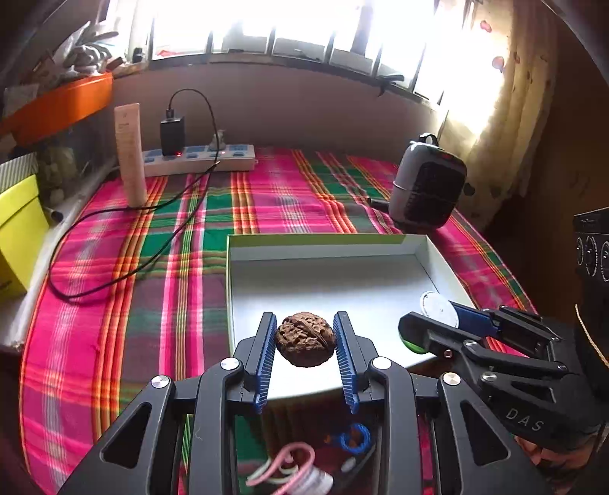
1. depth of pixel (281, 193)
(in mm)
347 millimeters
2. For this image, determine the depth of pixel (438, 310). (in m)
0.132 meters
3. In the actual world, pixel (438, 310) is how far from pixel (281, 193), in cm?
28.0 centimeters
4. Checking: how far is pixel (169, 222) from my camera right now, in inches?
10.2 inches
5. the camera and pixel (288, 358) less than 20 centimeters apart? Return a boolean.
true
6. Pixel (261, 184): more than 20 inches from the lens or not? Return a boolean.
false
